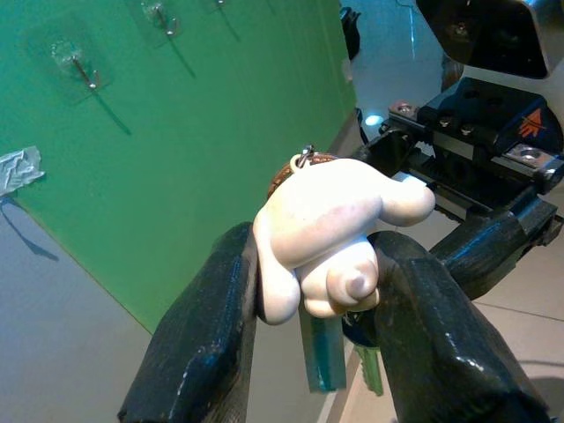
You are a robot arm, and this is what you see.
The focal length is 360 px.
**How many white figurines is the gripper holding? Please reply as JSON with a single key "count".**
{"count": 1}

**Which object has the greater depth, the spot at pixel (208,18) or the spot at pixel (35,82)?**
The spot at pixel (208,18)

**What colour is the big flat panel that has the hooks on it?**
Green

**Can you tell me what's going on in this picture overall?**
A robot gripper with dark fingers is holding a glossy white figurine keychain, with a couple of key-like pieces hanging beneath it. Beside it is a green board with small hooks on clear mounts, and a piece of silvery tape is stuck near the board's edge.

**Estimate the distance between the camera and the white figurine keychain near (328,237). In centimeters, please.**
8.4 cm

